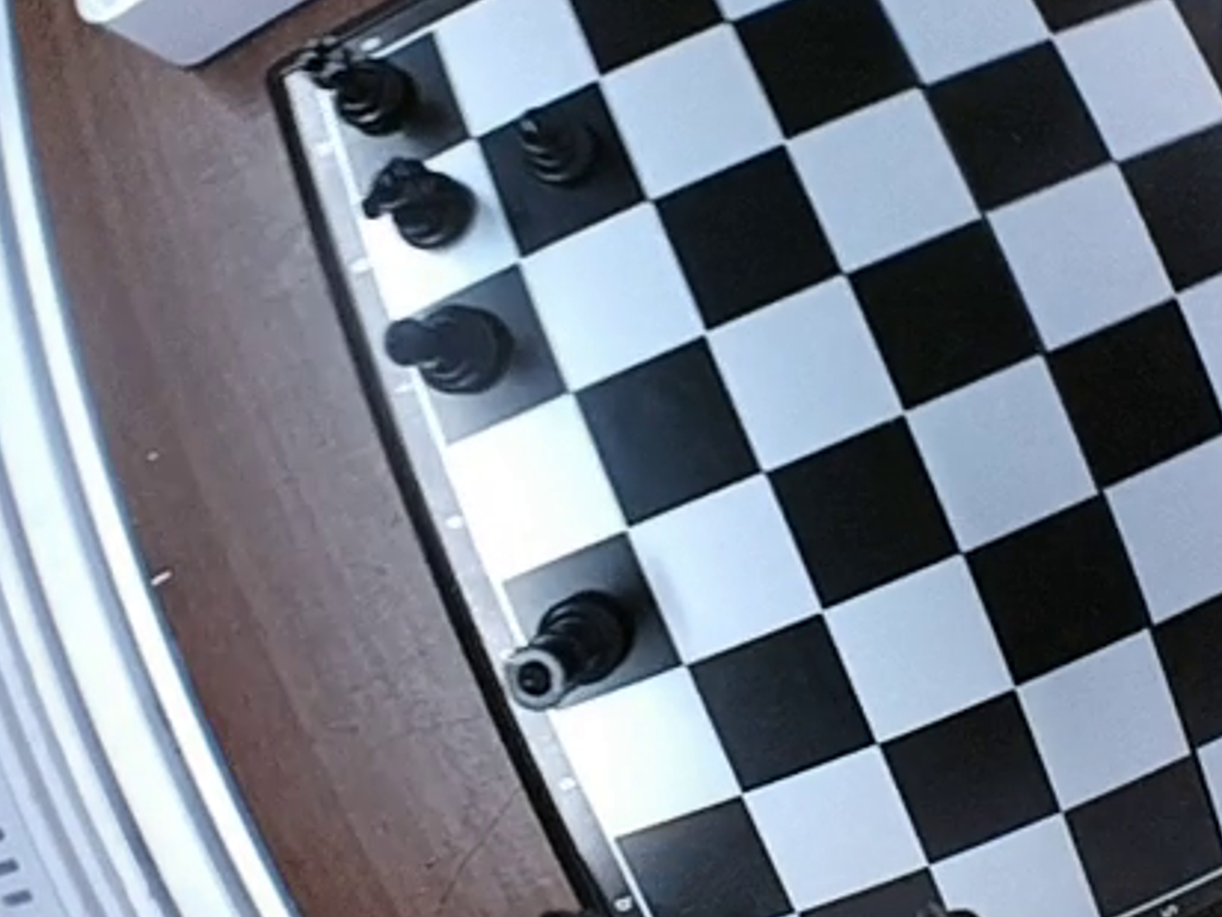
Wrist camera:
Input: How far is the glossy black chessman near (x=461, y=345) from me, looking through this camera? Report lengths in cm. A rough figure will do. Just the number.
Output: 20
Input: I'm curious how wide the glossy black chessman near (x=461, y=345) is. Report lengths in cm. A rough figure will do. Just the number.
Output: 2
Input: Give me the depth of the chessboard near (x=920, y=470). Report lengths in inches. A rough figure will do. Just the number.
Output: 8
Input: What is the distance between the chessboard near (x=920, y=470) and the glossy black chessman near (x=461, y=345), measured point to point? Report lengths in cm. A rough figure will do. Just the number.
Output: 10
